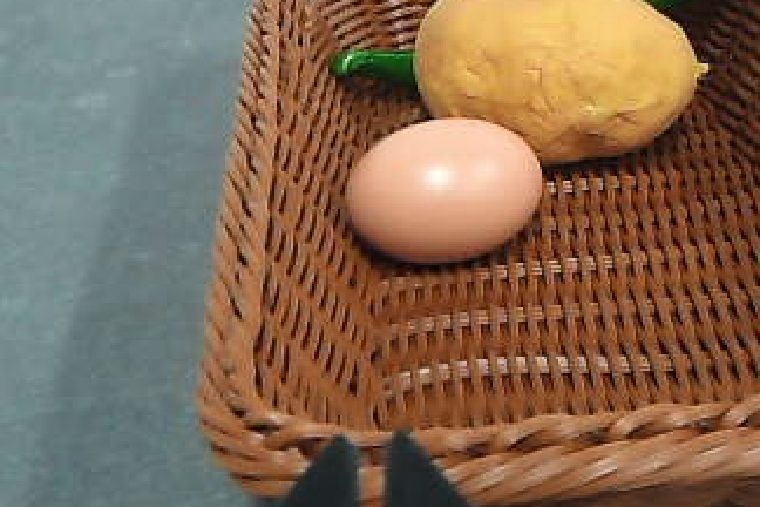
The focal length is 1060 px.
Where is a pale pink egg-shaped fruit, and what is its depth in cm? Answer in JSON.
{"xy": [439, 191], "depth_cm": 30.7}
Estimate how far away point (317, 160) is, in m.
0.336
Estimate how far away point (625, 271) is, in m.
0.318
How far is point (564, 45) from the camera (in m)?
0.333
